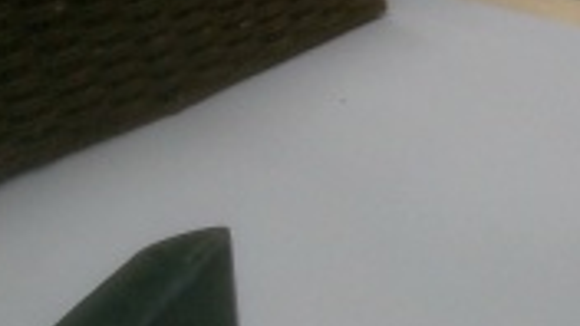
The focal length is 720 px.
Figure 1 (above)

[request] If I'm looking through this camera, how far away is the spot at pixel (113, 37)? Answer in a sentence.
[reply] The distance between the lens and the spot at pixel (113, 37) is 420 mm.
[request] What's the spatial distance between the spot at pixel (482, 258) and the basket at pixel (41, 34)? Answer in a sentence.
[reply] The segment joining the spot at pixel (482, 258) and the basket at pixel (41, 34) has a length of 249 mm.
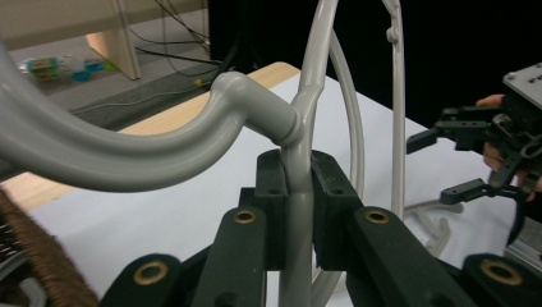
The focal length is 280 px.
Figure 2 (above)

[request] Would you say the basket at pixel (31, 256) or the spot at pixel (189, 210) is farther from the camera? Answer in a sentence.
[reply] Seen from the camera, of the basket at pixel (31, 256) and the spot at pixel (189, 210) the further one is the spot at pixel (189, 210).
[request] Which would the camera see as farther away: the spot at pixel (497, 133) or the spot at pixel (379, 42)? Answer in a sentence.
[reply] Of the spot at pixel (497, 133) and the spot at pixel (379, 42), the one with the larger depth is the spot at pixel (379, 42).
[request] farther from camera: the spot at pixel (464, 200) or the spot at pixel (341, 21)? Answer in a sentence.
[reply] Of the spot at pixel (464, 200) and the spot at pixel (341, 21), the camera is farther from the spot at pixel (341, 21).
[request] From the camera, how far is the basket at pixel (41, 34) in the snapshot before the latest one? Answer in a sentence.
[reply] Along the camera's viewing axis, the basket at pixel (41, 34) in the snapshot before the latest one is 396 mm out.
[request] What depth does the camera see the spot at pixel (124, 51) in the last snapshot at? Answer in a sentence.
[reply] The camera sees the spot at pixel (124, 51) in the last snapshot at a depth of 1649 mm.
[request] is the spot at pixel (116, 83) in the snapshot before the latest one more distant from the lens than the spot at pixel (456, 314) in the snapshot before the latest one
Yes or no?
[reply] yes
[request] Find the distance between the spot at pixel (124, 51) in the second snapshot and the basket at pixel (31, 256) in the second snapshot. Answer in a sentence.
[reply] The distance from the spot at pixel (124, 51) in the second snapshot to the basket at pixel (31, 256) in the second snapshot is 1740 mm.
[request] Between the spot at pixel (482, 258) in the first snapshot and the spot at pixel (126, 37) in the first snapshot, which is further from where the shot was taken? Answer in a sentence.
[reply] Checking the spot at pixel (126, 37) in the first snapshot against the spot at pixel (482, 258) in the first snapshot, the farther from the camera turns out to be the spot at pixel (126, 37) in the first snapshot.
